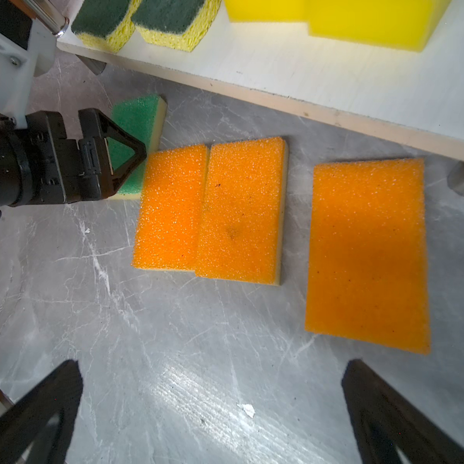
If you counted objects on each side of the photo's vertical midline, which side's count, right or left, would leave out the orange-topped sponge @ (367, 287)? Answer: left
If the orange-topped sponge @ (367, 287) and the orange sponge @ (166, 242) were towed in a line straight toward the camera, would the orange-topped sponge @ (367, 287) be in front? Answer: yes
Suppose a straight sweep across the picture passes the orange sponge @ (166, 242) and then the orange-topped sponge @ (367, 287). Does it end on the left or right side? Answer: right
